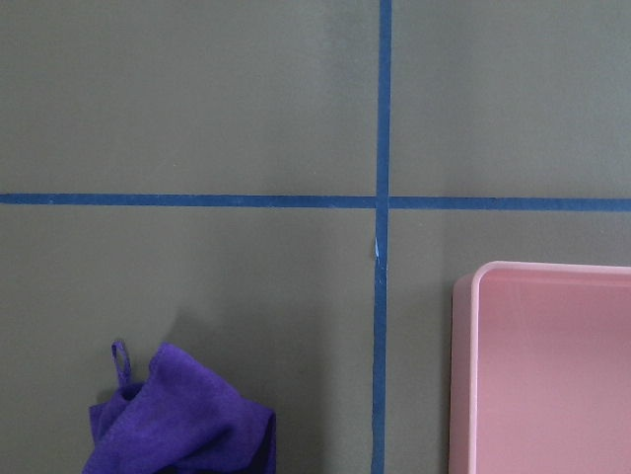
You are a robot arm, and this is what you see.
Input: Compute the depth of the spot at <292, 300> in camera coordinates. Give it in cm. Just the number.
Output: 37.6
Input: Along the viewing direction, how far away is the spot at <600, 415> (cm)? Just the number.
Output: 34.4
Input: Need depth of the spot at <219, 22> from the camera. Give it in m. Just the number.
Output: 0.398
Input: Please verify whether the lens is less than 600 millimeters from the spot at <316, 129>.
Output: Yes
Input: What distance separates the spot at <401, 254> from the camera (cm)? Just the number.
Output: 37.0
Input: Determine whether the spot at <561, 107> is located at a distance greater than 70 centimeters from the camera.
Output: No
